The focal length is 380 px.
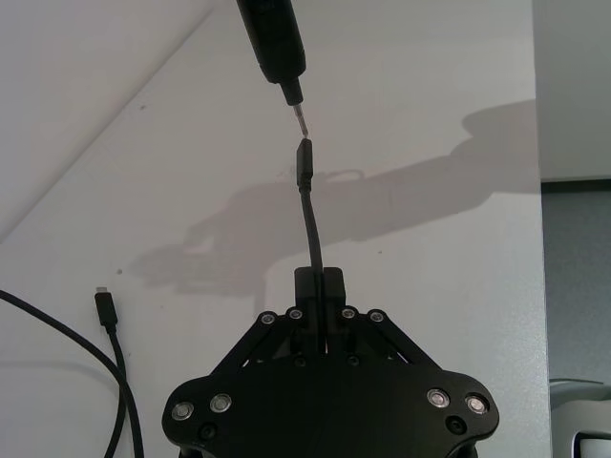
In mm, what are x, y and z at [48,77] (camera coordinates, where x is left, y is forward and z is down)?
(249, 358, -140)

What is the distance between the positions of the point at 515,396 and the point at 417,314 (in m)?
0.066

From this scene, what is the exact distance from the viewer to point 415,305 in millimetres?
238

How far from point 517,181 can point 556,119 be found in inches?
28.90

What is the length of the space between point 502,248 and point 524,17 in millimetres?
317

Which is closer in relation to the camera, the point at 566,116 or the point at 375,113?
the point at 375,113

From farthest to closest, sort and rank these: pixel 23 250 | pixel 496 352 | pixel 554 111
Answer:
pixel 554 111, pixel 23 250, pixel 496 352

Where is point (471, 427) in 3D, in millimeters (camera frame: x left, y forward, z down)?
(-40, 92, 50)

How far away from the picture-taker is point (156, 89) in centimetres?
46.5

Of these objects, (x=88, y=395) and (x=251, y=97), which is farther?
(x=251, y=97)

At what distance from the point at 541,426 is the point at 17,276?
0.386m

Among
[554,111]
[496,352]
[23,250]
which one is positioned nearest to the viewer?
[496,352]

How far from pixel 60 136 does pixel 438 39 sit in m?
0.418

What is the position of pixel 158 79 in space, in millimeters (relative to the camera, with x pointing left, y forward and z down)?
(191, 479, -184)

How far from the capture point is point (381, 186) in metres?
0.302

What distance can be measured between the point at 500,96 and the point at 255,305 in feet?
0.946

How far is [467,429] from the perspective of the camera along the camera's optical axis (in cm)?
9.1

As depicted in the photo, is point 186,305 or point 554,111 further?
point 554,111

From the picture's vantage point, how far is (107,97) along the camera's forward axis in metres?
0.427

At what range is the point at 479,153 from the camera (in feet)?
1.002

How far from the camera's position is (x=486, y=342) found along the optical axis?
21.8cm

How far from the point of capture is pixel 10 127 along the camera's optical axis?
0.332 metres

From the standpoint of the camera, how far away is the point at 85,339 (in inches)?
10.44
